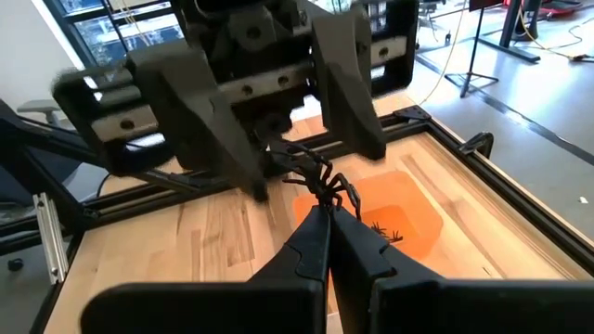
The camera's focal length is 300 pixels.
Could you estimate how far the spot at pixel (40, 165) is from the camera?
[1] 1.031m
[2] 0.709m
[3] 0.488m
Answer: [3] 0.488m
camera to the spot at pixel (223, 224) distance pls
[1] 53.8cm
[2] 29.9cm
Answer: [1] 53.8cm
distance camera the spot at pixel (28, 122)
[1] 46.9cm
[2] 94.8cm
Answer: [1] 46.9cm
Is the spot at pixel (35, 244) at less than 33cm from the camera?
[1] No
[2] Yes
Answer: [1] No
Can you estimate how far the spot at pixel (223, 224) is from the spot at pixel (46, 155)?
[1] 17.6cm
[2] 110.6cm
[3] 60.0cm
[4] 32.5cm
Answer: [4] 32.5cm
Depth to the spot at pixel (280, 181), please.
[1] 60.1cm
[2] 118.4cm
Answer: [1] 60.1cm
